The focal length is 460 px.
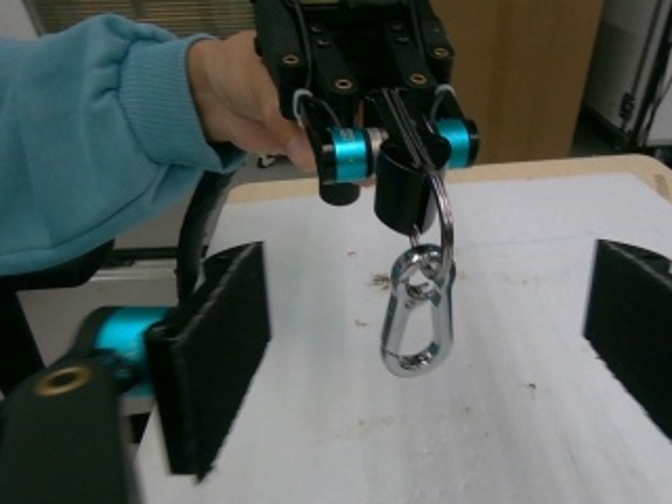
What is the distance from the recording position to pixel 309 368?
336 millimetres

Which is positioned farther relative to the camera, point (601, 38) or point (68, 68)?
point (601, 38)

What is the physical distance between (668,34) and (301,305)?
1.197 meters

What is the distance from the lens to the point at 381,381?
320 mm

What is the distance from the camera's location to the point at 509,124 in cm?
182.8

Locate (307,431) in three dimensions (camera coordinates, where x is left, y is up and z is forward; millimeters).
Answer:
(17, -115, 294)

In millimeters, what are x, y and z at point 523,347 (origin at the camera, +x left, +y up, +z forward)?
(-141, -72, 331)

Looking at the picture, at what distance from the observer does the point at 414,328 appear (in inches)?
14.08

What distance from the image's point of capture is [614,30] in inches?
73.83

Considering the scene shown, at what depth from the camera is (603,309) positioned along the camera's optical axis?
8.9 cm

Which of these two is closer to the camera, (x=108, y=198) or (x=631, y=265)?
(x=631, y=265)

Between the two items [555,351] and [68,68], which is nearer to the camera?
[68,68]

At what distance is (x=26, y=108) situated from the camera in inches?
11.63

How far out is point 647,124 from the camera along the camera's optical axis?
3.562ft

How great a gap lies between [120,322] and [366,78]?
0.131 m

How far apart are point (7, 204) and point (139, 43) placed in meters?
0.145

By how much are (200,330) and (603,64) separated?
2.436 meters
